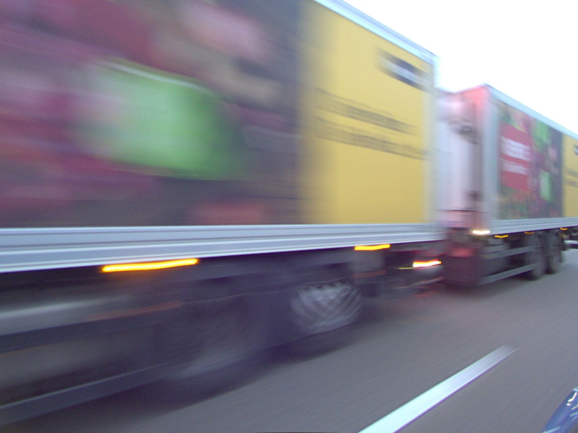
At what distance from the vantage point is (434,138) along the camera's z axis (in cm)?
497

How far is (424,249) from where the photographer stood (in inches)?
204

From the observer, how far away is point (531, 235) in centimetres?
782

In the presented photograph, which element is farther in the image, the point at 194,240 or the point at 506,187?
the point at 506,187

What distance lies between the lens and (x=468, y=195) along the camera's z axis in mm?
6564

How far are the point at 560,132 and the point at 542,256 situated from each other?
10.6 feet

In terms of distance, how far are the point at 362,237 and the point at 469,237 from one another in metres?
3.38

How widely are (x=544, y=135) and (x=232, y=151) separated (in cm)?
828

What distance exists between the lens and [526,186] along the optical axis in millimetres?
7253

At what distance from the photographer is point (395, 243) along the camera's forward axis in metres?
4.77

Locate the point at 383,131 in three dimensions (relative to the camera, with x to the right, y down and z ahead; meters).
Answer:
(1.13, -0.98, 4.25)

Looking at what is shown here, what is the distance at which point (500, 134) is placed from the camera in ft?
21.2

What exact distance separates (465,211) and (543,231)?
10.5 feet

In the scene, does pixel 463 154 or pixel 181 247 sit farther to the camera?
pixel 463 154

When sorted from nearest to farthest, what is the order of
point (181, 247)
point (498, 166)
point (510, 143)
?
point (181, 247) → point (498, 166) → point (510, 143)

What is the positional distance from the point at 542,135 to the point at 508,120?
2.13m

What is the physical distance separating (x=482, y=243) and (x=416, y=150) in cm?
280

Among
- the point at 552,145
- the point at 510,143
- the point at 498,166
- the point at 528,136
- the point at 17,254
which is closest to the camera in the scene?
the point at 17,254

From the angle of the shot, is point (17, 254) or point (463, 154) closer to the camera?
point (17, 254)

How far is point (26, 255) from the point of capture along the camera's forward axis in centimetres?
208

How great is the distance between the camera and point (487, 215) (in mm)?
6308

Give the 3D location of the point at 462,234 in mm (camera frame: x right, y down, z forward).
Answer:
(3113, 307, 6365)

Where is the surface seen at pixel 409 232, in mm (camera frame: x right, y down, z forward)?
(1542, 198, 4563)
